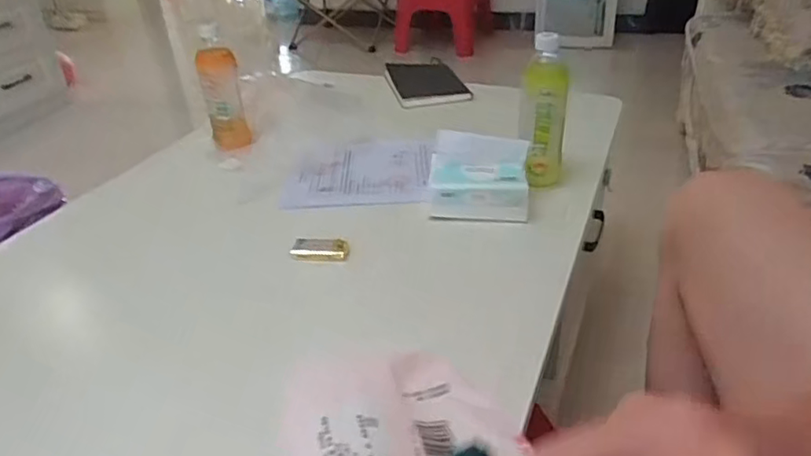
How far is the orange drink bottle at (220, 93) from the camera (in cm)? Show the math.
Endpoints: (212, 47), (235, 149)
Actual size ≈ 16.5 cm
Size in the image = √((235 − 212)² + (149 − 47)²) = 105 px
Focal length ≈ 600 px
Distance from the camera = focal length × actual size ÷ size in the image = 600 × 16.5 ÷ 105 = 94.3 cm
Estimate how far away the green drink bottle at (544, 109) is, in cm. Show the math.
Endpoints: (548, 31), (538, 187)
Actual size ≈ 20.7 cm
Size in the image = √((548 − 538)² + (187 − 31)²) = 156 px
Distance from the camera = focal length × actual size ÷ size in the image = 600 × 20.7 ÷ 156 = 79.6 cm
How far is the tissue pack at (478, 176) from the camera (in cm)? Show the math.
Endpoints: (428, 183), (528, 183)
Actual size ≈ 13.3 cm
Size in the image = 528 − 428 = 100 px
Distance from the camera = focal length × actual size ÷ size in the image = 600 × 13.3 ÷ 100 = 79.8 cm
